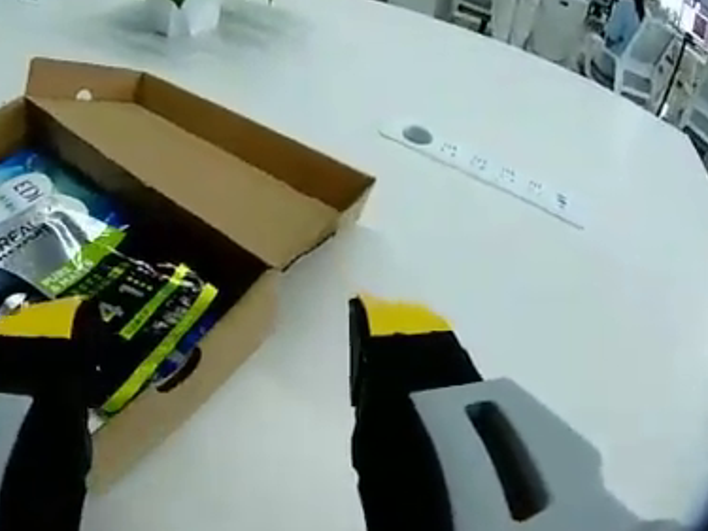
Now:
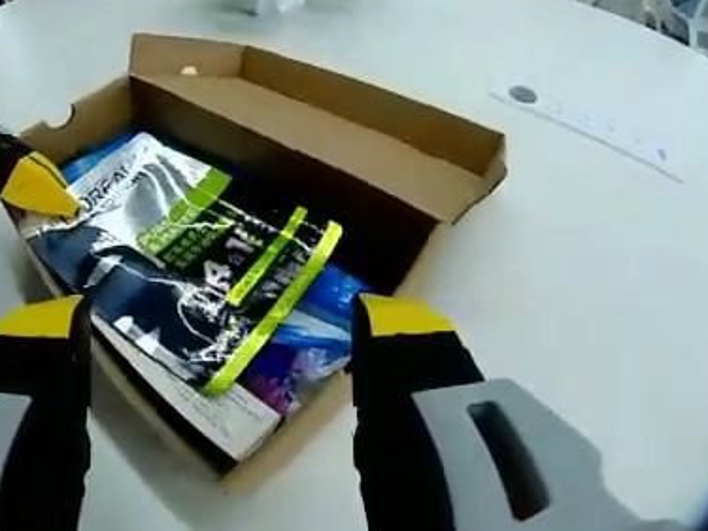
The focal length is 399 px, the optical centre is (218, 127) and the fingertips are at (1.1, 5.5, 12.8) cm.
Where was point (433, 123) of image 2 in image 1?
[307, 164]
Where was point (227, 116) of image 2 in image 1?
[101, 148]
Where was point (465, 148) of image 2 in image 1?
[333, 189]
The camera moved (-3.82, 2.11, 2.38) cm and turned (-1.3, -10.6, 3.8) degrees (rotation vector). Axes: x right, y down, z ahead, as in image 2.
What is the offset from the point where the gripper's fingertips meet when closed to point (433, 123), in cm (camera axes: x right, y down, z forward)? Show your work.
In image 1: (307, 164)
Lens distortion: too large to triangulate
Estimated depth: about 30.6 cm
Right of the camera: about 18.3 cm
Down from the camera: about -0.3 cm
From the fingertips = (right, down, depth) - fingertips = (18.3, -0.3, 30.6) - (1.1, 5.5, 12.8) = (17.2, -5.8, 17.8) cm
Would the fingertips close on that exact spot? no
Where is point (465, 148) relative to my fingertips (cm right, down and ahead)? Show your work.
In image 1: (333, 189)
Lens distortion: too large to triangulate
Estimated depth: about 28.5 cm
Right of the camera: about 20.4 cm
Down from the camera: about 1.7 cm
From the fingertips = (right, down, depth) - fingertips = (20.4, 1.7, 28.5) - (1.1, 5.5, 12.8) = (19.3, -3.8, 15.7) cm
Would the fingertips close on that exact spot? no
